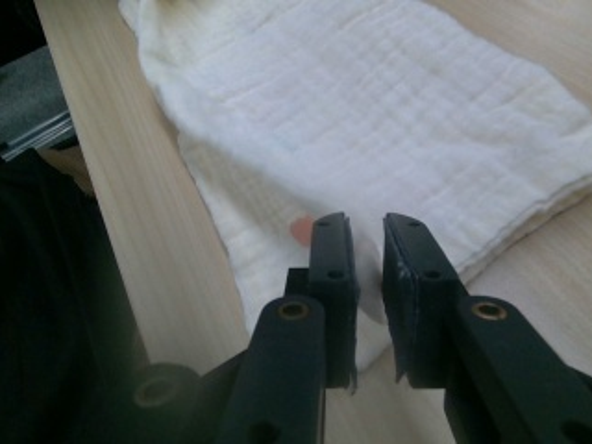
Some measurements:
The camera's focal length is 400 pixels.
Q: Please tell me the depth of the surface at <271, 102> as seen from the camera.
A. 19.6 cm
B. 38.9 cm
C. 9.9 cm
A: A
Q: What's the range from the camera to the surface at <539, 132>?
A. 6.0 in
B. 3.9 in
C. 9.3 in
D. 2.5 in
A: A
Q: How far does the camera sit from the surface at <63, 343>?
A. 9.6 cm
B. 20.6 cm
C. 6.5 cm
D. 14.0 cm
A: B
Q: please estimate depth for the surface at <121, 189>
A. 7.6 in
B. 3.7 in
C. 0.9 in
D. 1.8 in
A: A
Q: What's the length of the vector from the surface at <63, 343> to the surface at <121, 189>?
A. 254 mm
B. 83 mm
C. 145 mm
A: B
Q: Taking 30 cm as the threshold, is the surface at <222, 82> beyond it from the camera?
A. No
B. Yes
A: A
